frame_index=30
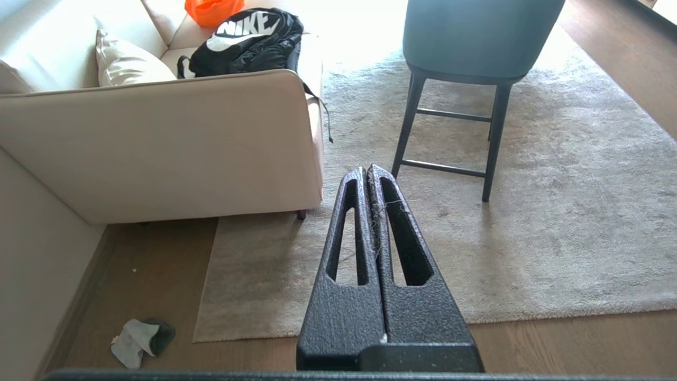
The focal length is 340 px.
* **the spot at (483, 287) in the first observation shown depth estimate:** 1.109 meters.
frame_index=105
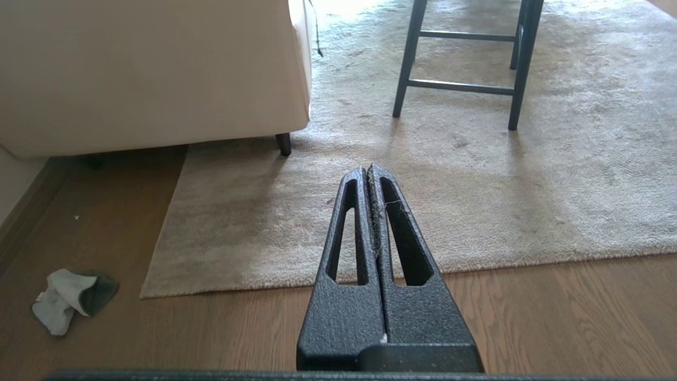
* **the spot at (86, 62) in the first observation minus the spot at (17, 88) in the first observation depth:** 0.187 meters.
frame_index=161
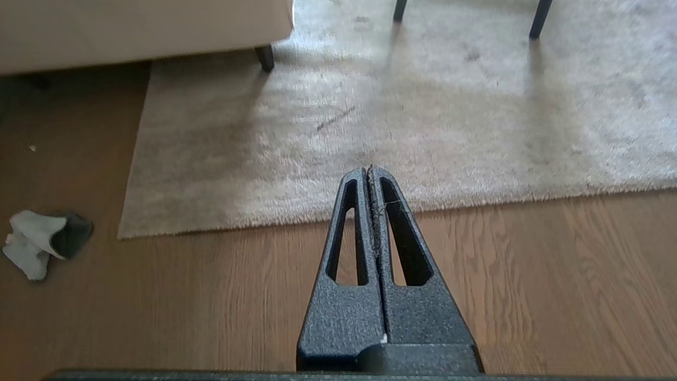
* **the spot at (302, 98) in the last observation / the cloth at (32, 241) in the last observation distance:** 0.666 meters.
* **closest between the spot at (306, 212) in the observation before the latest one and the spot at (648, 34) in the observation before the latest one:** The spot at (306, 212) in the observation before the latest one.
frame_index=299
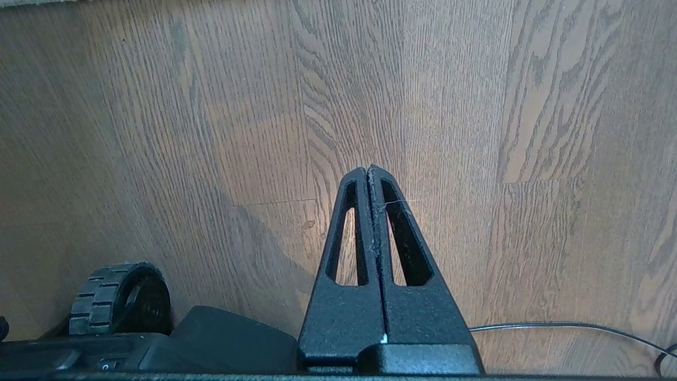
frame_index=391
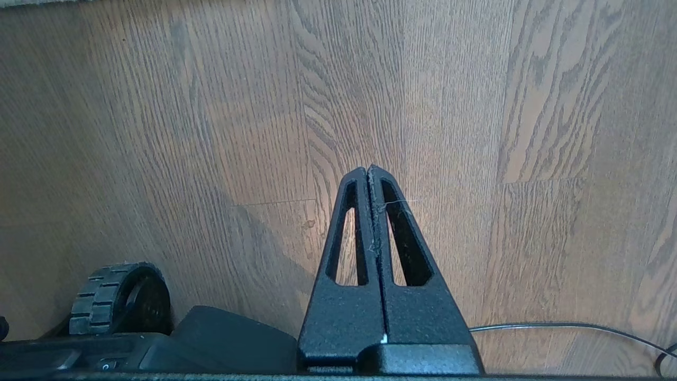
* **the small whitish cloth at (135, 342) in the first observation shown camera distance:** 1.039 meters.
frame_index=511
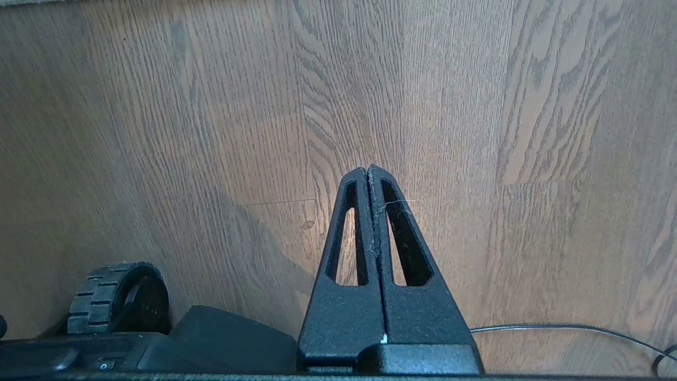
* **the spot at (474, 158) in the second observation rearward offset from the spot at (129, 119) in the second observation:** 0.131 meters.
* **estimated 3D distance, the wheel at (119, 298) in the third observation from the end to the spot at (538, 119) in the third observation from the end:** 0.575 meters.
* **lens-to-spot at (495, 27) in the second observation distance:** 1.495 meters.
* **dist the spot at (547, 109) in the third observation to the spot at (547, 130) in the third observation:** 0.061 meters.
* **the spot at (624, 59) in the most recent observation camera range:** 0.400 meters.
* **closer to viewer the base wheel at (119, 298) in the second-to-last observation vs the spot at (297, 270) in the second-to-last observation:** The base wheel at (119, 298) in the second-to-last observation.
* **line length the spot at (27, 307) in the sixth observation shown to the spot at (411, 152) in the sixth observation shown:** 0.666 meters.
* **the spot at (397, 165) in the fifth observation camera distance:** 0.452 meters.
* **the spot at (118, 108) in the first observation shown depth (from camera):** 0.837 meters.
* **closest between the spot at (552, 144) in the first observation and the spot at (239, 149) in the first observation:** The spot at (239, 149) in the first observation.
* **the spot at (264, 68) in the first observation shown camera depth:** 1.168 meters.
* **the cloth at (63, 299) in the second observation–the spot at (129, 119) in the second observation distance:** 0.451 meters.
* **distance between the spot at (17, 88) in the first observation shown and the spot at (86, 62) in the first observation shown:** 0.235 meters.
